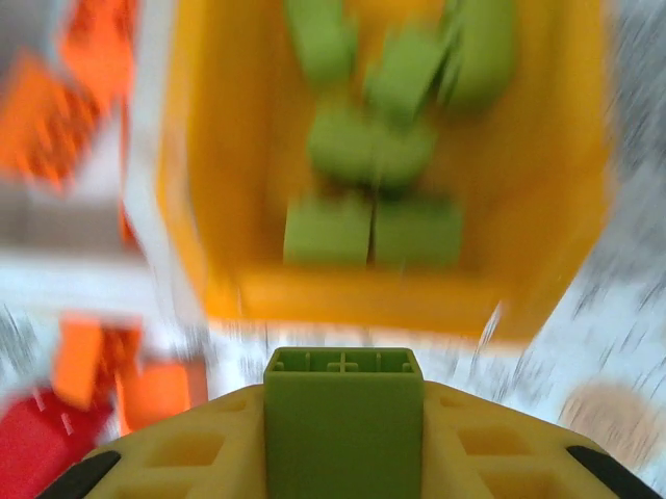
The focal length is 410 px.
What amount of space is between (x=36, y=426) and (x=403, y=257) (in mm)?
158

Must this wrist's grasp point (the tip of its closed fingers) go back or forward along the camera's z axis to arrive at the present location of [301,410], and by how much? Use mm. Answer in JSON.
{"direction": "back", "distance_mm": 17}

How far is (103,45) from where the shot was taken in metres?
0.163

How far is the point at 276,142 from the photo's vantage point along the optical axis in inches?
7.44

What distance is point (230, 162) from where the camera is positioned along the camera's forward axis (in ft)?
0.462

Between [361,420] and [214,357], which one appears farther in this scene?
[214,357]

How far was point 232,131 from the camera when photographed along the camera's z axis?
14.2cm

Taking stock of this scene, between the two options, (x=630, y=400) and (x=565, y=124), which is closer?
(x=565, y=124)

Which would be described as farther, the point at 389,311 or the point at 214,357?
the point at 214,357

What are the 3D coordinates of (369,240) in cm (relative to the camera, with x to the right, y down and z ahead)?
(1.3, -0.3, 15.3)

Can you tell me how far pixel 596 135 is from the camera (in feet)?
0.349

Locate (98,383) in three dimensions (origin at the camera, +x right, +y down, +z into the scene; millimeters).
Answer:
(-98, 55, 165)

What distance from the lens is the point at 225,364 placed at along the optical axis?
18.6cm

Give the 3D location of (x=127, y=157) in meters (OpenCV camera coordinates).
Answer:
(-0.059, -0.026, 0.115)

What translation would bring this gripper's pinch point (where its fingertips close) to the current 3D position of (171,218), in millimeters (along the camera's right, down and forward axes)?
(-49, -44, 23)

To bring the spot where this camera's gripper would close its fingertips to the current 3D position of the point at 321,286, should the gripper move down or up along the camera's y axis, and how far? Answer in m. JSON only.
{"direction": "up", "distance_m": 0.023}

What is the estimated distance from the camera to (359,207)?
153mm

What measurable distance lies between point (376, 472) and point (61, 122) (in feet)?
0.621

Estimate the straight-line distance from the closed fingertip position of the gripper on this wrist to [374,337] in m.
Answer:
0.089

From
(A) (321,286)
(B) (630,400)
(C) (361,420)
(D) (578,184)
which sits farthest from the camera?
(B) (630,400)

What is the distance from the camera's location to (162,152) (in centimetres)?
11.3

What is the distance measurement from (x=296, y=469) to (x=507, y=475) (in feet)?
0.125

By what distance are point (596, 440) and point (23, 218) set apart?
0.281 m

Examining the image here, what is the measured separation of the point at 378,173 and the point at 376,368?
89mm

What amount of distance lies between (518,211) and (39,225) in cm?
21.6

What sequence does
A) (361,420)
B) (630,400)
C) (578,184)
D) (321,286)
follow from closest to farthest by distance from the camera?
1. (361,420)
2. (578,184)
3. (321,286)
4. (630,400)

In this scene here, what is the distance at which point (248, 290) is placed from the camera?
0.466 feet
